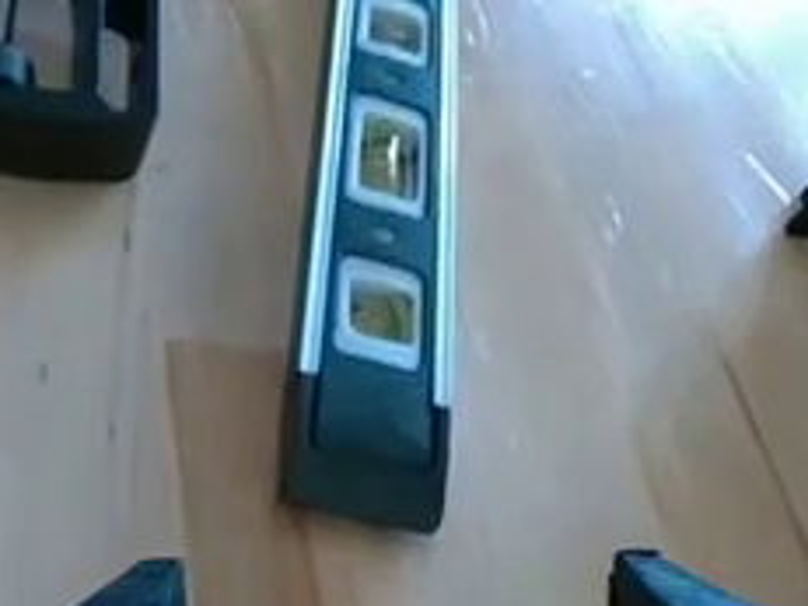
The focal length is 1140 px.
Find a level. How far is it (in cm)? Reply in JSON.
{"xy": [369, 232], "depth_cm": 30.5}
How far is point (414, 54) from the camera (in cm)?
35.2
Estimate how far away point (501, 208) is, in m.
0.350
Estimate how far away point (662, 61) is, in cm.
42.3
